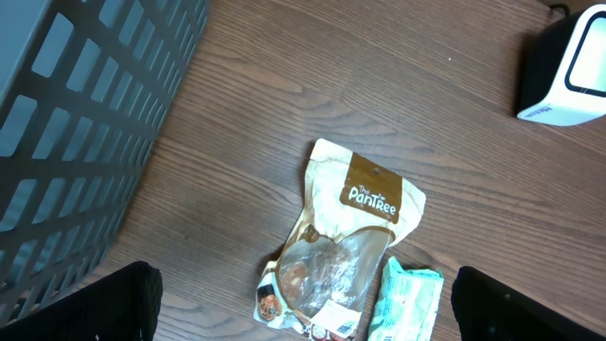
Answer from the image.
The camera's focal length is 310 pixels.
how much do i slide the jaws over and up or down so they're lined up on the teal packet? right 4.5 in / down 9.6 in
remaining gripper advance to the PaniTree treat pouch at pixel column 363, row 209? ~8.2 in
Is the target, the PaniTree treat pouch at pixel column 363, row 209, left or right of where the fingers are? right
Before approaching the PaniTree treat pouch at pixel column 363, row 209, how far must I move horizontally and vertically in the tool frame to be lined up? right 2.5 in / down 4.4 in
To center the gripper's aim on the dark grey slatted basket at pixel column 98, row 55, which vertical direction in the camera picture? up
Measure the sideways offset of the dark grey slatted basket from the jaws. left 4.4 in
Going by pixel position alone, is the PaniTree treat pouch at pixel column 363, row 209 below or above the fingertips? above
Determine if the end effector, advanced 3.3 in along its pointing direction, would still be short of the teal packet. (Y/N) Y
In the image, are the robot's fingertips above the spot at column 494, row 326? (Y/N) Y
